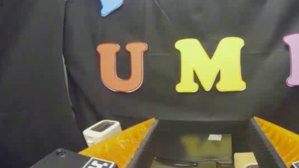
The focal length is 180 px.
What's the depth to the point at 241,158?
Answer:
73.3cm
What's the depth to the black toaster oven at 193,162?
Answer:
54.5cm
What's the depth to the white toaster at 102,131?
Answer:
86.0cm
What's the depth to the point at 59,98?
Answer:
104.4cm
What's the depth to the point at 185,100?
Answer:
90.9cm
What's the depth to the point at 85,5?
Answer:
105.1cm
